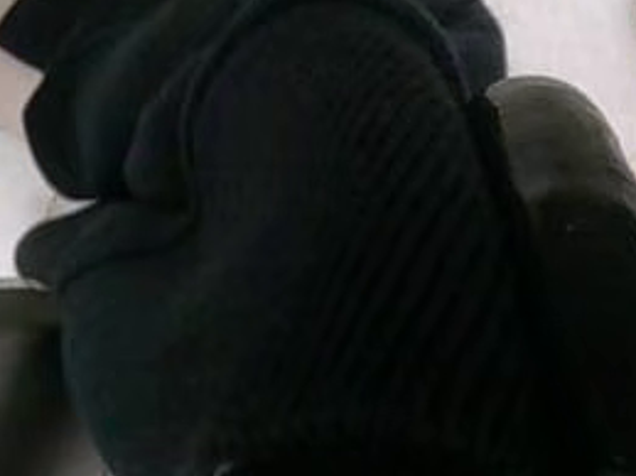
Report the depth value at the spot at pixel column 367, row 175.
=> 0.064 meters or so.
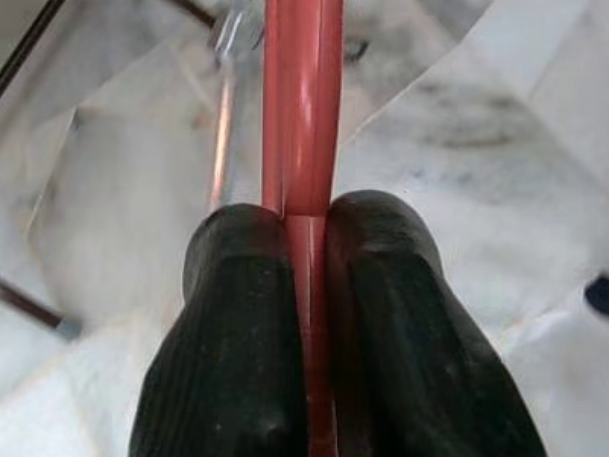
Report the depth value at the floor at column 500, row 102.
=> 0.813 meters or so.
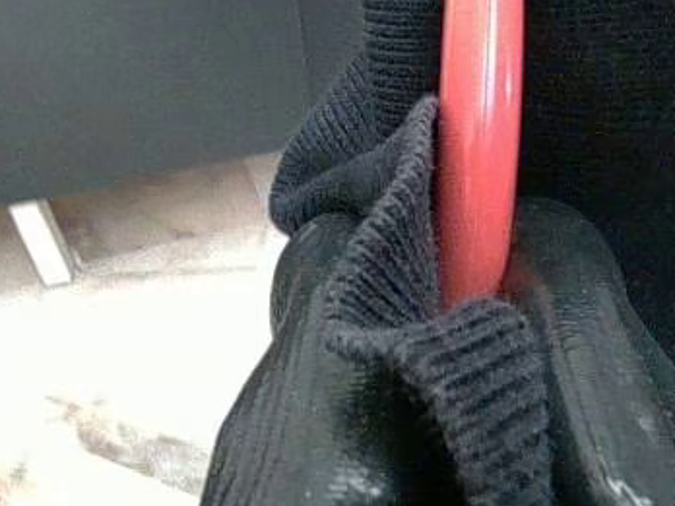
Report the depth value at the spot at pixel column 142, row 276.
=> 1.134 meters or so.
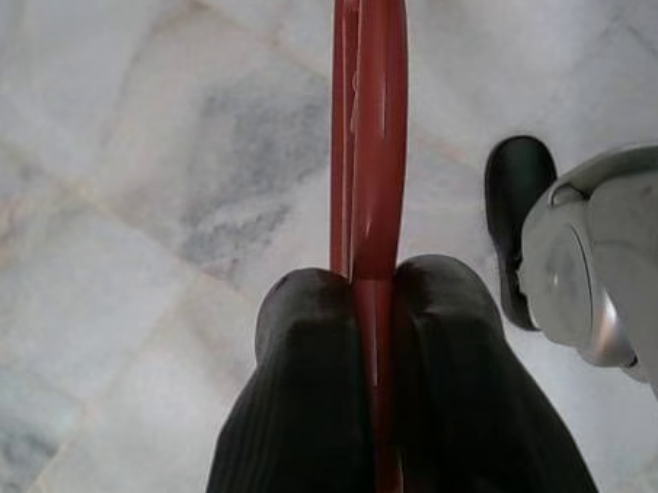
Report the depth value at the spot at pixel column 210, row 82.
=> 0.629 meters or so.
